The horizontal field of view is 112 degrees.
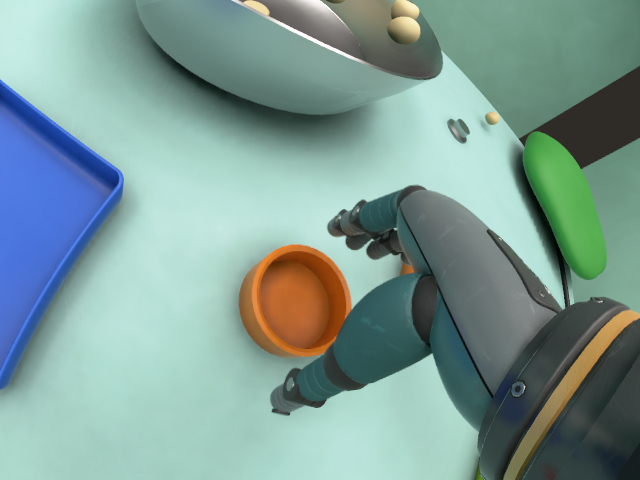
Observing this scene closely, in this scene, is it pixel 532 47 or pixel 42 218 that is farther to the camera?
pixel 532 47

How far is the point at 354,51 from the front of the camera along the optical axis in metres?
0.409

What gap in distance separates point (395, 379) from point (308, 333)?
10.1 centimetres

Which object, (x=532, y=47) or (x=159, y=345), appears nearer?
(x=159, y=345)

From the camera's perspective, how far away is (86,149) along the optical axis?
16.9cm

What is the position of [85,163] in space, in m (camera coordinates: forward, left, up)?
(0.182, 0.162, 0.053)

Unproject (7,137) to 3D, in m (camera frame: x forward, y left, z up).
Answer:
(0.152, 0.227, 0.075)

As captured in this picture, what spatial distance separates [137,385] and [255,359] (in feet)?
0.273

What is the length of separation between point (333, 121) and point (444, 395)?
323mm

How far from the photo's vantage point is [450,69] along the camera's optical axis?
0.701m

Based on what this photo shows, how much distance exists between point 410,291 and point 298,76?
185 mm

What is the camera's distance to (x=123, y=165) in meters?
0.206

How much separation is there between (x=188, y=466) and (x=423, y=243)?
0.193 metres

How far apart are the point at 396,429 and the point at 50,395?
27.1cm

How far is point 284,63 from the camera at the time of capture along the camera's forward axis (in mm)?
203

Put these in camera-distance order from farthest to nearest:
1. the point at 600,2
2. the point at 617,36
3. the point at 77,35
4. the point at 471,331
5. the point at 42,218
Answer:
the point at 617,36 → the point at 600,2 → the point at 77,35 → the point at 42,218 → the point at 471,331

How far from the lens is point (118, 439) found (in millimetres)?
145

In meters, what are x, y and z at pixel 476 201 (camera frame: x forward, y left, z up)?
(0.488, -0.254, 0.062)

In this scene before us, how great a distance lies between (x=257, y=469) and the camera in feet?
0.601

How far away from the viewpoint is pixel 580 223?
23.46 inches

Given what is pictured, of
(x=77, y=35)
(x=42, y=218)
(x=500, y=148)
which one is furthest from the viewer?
(x=500, y=148)

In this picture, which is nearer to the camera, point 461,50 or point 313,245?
point 313,245

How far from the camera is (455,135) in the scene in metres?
0.527
